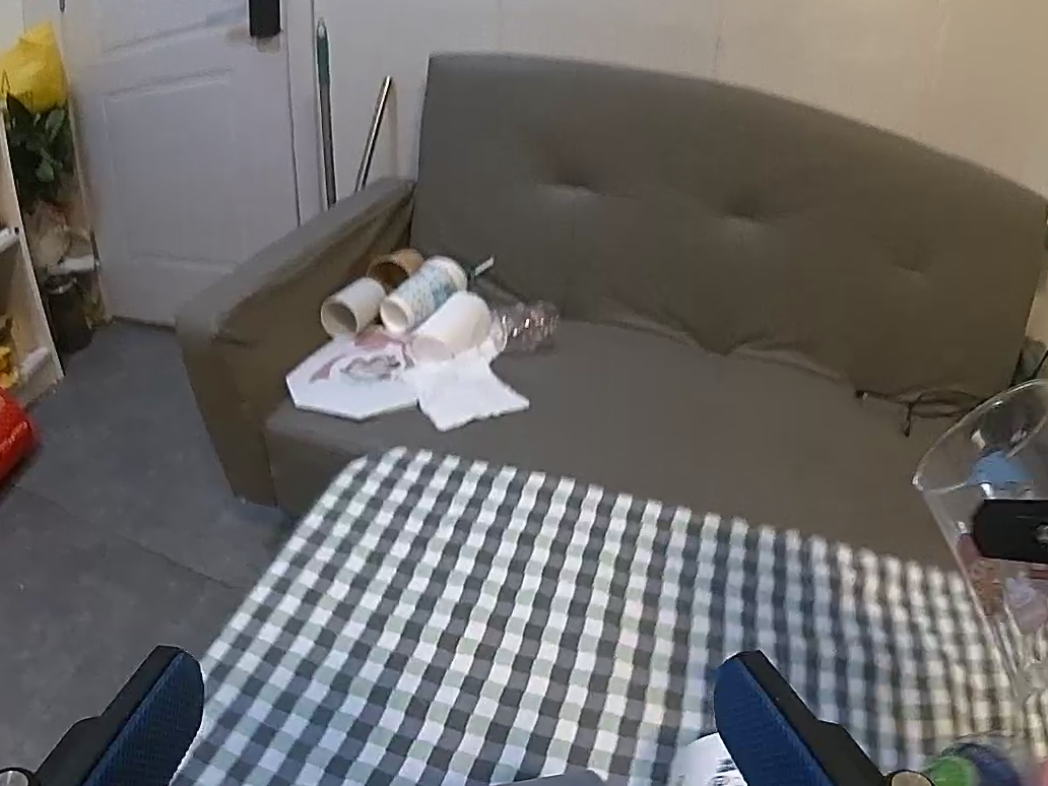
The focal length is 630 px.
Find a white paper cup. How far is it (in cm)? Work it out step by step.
Location: (347, 311)
Edge pixels: (324, 327), (385, 288)
Apparent size = √((385 − 324)² + (327 − 288)²) = 72 px
Physical size ≈ 11.7 cm
Depth = focal length × physical size ÷ apparent size = 630 × 11.7 ÷ 72 = 102.4 cm
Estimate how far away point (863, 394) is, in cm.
87.5
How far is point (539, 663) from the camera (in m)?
0.290
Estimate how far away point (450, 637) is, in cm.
30.0
